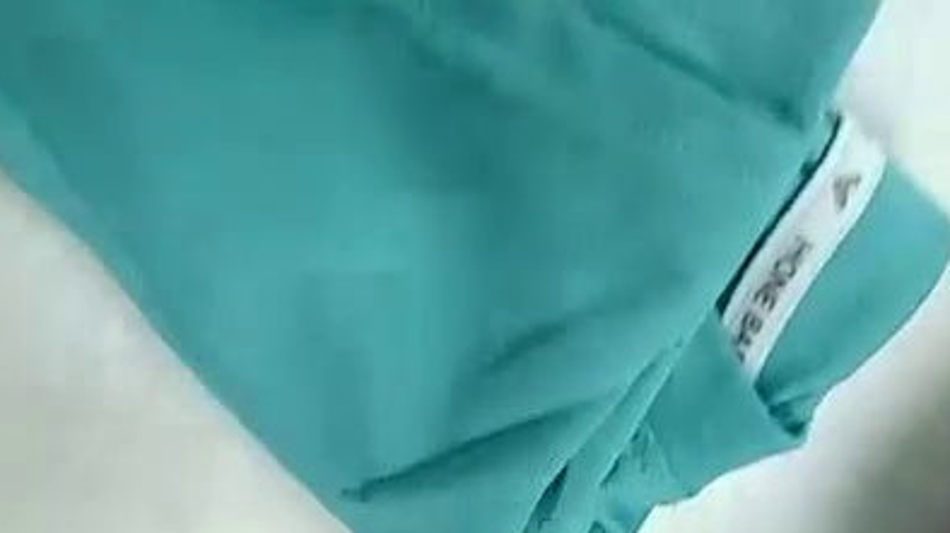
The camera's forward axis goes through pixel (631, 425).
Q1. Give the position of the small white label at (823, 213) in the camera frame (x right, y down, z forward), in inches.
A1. (1.3, -1.4, 7.4)

